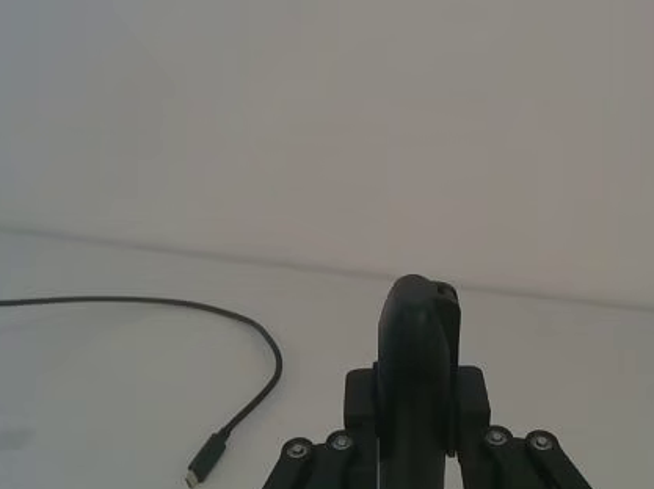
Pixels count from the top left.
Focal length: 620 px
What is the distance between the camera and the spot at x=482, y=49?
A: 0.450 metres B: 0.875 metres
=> A
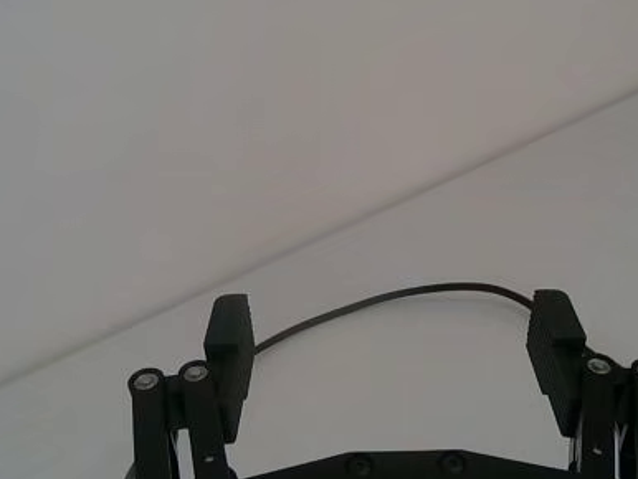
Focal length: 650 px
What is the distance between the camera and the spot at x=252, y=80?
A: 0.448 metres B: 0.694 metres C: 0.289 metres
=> A
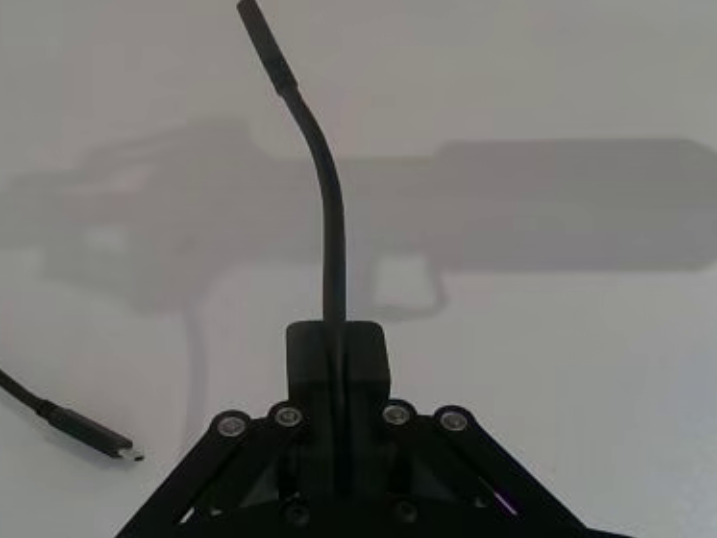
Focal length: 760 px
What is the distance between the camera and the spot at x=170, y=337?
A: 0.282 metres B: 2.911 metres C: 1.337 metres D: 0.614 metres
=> A
